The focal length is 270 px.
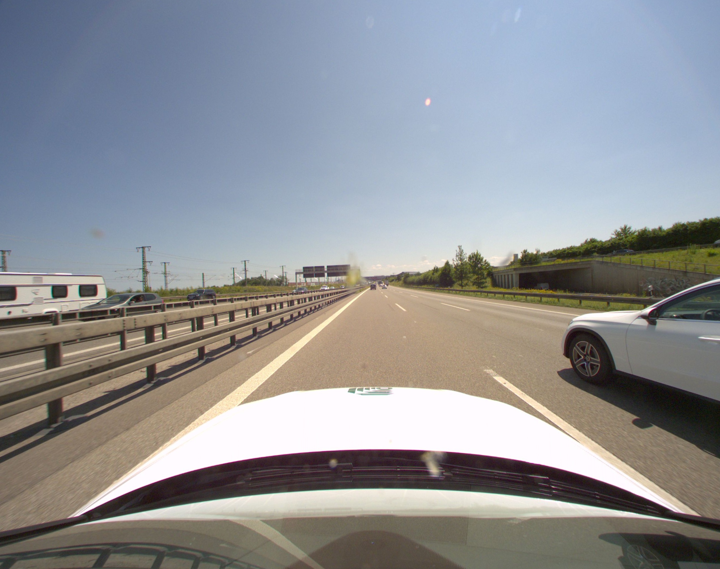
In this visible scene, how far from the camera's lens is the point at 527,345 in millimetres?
6605

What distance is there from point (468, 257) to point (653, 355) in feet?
180

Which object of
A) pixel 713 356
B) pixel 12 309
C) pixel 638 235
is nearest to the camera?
pixel 713 356

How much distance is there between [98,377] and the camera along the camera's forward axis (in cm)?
328

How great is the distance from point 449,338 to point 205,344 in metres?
5.91

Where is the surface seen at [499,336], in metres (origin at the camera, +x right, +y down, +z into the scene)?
(4.08, 1.48, 7.82)

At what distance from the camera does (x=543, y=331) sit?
8.40 meters

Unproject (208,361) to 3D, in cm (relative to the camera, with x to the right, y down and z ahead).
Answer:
(-311, 157, 569)

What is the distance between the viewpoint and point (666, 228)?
5223 centimetres

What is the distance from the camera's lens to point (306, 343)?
734 centimetres

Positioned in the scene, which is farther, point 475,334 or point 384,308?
point 384,308

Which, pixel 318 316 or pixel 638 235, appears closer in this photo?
pixel 318 316

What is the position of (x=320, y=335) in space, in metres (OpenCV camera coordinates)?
(-1.23, 1.57, 8.61)

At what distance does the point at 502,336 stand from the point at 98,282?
21.9 metres

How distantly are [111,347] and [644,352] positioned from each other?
1152 cm

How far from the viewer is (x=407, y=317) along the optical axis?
1286 centimetres

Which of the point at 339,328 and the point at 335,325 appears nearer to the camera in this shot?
the point at 339,328

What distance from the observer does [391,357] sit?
5.70 m

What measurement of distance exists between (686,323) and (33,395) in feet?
22.1

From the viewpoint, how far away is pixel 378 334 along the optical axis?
8.54 meters

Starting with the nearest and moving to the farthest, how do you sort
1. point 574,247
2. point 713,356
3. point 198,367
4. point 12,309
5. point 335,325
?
point 713,356, point 198,367, point 335,325, point 12,309, point 574,247

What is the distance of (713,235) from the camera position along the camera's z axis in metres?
44.5

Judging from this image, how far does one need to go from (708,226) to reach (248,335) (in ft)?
241
